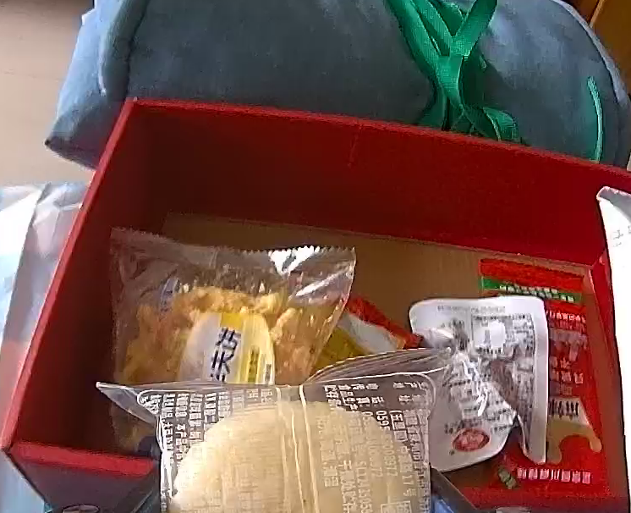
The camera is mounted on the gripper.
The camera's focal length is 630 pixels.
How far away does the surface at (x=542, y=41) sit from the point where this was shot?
0.415 meters.

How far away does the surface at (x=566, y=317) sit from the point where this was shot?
0.311 meters.

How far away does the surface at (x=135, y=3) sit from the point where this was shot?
0.299 meters.

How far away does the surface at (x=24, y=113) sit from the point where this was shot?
0.791 meters.

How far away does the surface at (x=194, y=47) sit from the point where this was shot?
0.308 meters.

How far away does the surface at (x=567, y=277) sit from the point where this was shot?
0.332 meters.

